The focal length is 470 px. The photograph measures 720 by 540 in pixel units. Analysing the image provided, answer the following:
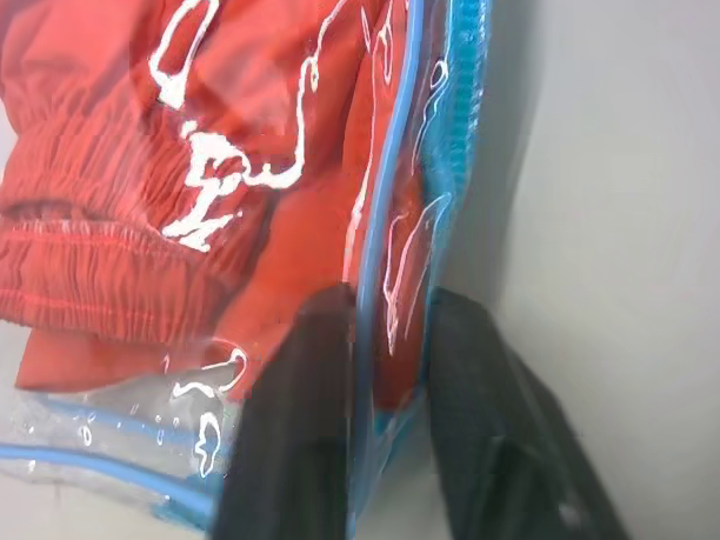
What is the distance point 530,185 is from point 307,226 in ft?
0.17

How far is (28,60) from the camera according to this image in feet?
0.46

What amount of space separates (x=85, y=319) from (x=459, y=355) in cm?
10.2

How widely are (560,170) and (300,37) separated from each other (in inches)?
2.72

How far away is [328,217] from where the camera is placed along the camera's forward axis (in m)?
0.11

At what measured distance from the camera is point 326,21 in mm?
108

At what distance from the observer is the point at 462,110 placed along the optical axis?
0.325 ft

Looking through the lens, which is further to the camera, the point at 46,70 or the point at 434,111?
the point at 46,70

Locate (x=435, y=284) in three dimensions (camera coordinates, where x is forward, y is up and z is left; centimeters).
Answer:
(9.1, -0.3, -1.5)

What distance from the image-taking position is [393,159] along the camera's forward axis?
0.09 metres

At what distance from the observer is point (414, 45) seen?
94 mm

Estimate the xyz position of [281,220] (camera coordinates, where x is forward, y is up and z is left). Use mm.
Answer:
(116, 12, 20)

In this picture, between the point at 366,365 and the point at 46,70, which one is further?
the point at 46,70

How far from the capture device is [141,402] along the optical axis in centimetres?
12.8

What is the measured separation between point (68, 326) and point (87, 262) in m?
0.02

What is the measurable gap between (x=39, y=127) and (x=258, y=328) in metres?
0.10

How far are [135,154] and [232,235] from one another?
0.04 meters

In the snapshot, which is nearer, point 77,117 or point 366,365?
point 366,365

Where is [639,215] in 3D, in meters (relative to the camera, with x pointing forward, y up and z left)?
(0.099, 0.012, -0.060)

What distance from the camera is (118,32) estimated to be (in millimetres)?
130

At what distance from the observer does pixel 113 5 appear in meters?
0.13
